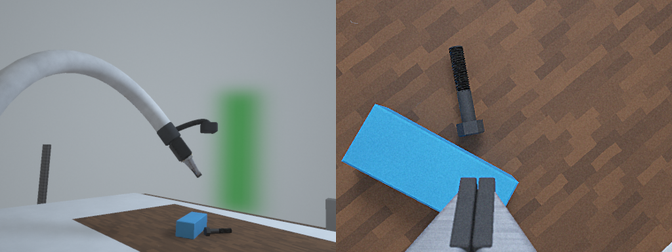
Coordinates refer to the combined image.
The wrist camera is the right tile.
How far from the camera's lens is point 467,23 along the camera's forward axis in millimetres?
250

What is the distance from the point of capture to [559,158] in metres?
0.258

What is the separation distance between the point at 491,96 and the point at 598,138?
10.1cm

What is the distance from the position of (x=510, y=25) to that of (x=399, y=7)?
93 mm

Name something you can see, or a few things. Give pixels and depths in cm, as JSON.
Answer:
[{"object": "bolt", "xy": [464, 95], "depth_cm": 23.4}, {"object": "block", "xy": [418, 160], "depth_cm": 20.7}]

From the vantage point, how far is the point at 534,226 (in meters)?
0.255

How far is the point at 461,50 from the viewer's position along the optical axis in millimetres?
236

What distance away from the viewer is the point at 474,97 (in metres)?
0.250

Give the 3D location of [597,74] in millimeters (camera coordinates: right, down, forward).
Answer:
(82, -45, 264)

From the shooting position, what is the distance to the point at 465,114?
0.234m

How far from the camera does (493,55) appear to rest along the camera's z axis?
252mm

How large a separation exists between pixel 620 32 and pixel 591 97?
0.064 meters

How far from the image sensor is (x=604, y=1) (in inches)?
10.47

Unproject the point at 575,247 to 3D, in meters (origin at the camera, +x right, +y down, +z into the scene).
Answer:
(0.062, 0.105, 0.259)
